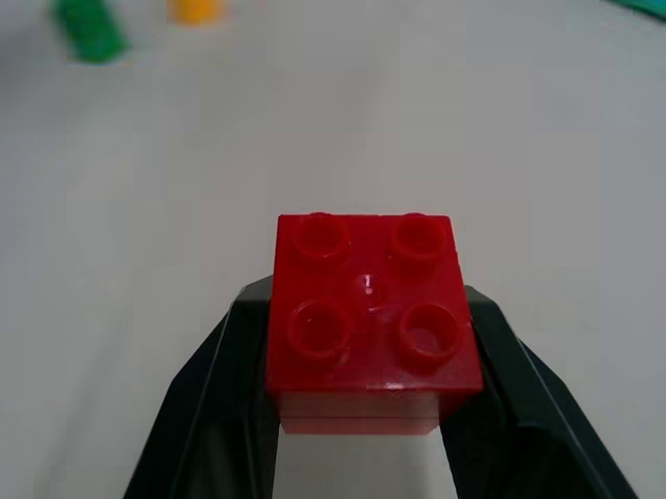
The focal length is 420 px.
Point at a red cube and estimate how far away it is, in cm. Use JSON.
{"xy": [373, 353], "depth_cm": 6.3}
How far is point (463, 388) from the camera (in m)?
0.061
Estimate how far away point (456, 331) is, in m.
0.063
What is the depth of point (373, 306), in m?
0.067
